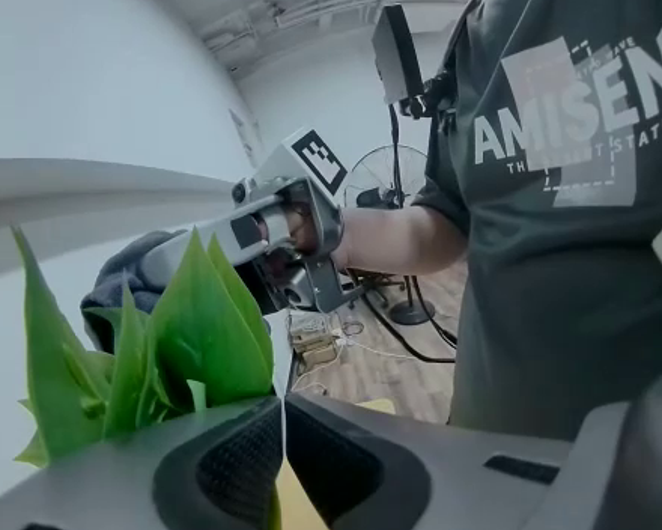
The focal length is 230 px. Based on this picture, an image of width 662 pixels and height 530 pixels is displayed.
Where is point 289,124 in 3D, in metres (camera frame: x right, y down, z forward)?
(-0.434, -1.715, 2.503)

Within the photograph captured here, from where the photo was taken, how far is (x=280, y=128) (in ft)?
8.24

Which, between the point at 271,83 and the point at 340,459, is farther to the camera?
the point at 271,83

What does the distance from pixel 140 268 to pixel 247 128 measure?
2627 millimetres

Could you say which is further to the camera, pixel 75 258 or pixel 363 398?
pixel 363 398

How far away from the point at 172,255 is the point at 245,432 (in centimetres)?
10.3

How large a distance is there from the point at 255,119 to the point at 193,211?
219.2 cm

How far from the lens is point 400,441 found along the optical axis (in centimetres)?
6.0

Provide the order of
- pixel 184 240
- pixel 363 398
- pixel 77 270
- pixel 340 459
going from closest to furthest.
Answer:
1. pixel 340 459
2. pixel 184 240
3. pixel 77 270
4. pixel 363 398

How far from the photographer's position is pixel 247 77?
237.1cm

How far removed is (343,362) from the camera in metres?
1.76

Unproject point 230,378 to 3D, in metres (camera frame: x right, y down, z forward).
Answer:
(-0.045, 0.054, 0.091)

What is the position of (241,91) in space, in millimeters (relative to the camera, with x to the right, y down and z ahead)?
(-1027, -2281, 2398)

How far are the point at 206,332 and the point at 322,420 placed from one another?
6.5 cm

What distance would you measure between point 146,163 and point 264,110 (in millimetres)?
2560

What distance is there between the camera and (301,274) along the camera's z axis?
18.0 cm

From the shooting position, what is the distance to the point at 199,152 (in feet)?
2.88

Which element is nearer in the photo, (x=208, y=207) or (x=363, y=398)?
(x=208, y=207)

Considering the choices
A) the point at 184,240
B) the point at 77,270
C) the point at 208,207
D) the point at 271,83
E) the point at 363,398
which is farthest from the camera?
the point at 271,83

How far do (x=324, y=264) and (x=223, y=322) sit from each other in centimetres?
11.1

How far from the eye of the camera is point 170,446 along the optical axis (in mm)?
46

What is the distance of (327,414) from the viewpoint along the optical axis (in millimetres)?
79

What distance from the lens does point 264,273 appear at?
0.627ft
